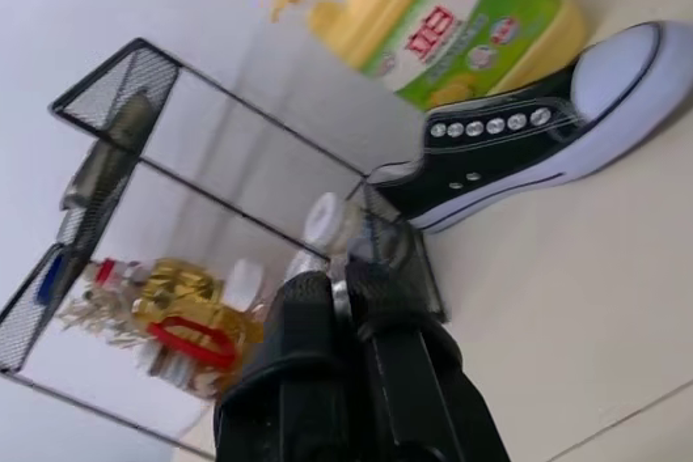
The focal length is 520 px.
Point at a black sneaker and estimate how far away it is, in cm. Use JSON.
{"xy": [544, 134], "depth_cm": 35.5}
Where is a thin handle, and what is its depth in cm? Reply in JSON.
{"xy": [219, 359], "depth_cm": 54.7}
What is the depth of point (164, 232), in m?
0.69
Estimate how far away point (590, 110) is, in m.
0.33
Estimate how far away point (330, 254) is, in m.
0.49
